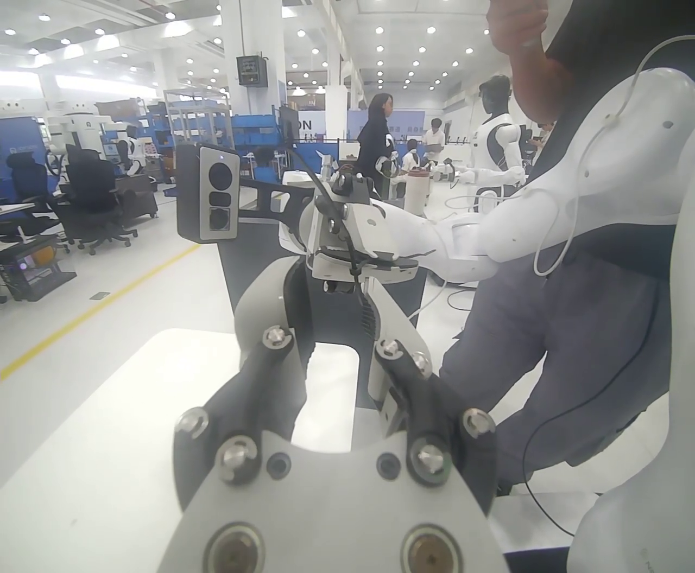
Find the distance between the spot at (127, 341) and the camera.
[A] 2.51 m
[B] 1.64 m
Answer:
B
Which object, the spot at (505, 140) or the spot at (354, 37), has more distance to the camera?
[A] the spot at (505, 140)
[B] the spot at (354, 37)
Answer:
B
What's the camera depth reading for the spot at (405, 81)?
[A] 3.50 m
[B] 6.15 m
Answer:
B
distance from camera to the spot at (601, 512)?
[A] 2.00 m
[B] 0.52 m
[C] 0.27 m
[D] 1.03 m
Answer:
C
